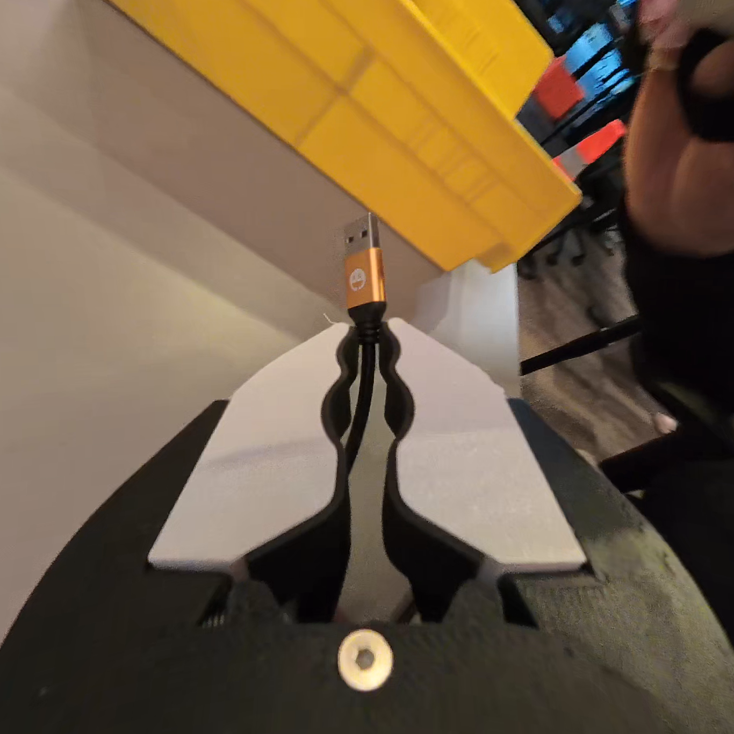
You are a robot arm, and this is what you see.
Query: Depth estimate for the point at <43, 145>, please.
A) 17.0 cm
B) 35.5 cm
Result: A
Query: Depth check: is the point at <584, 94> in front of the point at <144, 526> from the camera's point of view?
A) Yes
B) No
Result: B
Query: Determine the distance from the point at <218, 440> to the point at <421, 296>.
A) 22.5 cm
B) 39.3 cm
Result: A
